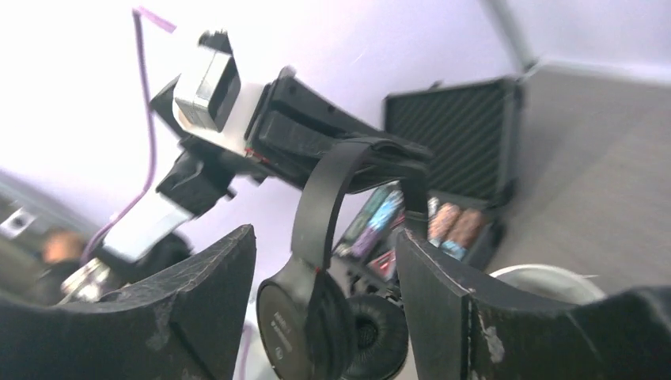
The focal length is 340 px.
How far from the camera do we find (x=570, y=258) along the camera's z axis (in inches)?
19.25

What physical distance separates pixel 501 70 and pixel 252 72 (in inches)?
24.36

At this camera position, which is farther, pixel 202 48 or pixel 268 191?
pixel 268 191

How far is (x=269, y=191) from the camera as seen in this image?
85.9 cm

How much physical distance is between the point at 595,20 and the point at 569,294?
0.51 metres

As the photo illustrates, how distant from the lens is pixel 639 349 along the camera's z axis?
37mm

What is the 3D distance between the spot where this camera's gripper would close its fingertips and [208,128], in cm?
13.9

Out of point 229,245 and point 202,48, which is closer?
point 229,245

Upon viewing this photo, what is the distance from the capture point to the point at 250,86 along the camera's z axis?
25.4cm

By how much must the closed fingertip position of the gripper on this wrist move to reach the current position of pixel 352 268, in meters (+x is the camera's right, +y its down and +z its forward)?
(0.048, 0.139, 0.571)

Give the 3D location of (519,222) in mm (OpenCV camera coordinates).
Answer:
(322, 48, 582)

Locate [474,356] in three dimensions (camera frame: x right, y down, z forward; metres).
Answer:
(0.029, 0.033, 0.070)

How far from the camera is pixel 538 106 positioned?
71.8cm

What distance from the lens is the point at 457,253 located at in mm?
557

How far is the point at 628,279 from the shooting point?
428 millimetres

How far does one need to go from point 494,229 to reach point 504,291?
1.757 feet

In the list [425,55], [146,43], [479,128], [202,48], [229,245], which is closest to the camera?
[229,245]

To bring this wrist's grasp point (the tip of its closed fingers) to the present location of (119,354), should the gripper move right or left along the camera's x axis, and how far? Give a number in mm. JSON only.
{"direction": "left", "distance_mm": 32}

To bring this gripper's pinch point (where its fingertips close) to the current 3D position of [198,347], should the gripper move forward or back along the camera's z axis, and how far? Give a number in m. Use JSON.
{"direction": "back", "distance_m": 0.063}

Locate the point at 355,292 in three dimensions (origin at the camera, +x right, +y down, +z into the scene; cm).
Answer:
(5.1, 20.5, 71.6)

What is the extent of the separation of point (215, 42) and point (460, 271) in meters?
0.20

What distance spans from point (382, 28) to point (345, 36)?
0.09 meters

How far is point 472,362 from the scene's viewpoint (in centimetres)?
7.0

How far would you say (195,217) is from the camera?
389 millimetres

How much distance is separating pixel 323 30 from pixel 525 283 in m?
0.61

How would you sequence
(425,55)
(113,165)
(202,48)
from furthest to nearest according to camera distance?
1. (425,55)
2. (113,165)
3. (202,48)
